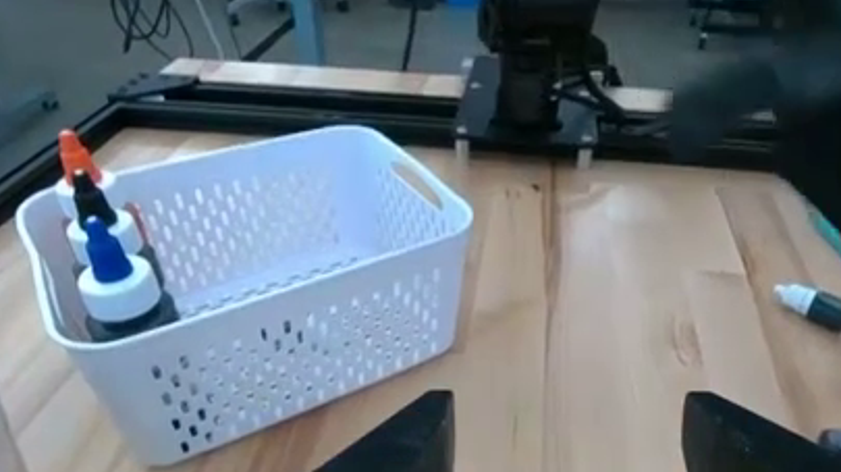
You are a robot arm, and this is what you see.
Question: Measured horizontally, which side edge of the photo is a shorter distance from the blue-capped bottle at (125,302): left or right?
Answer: left

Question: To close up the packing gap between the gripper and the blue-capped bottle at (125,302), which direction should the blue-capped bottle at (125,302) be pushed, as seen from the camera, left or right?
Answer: right

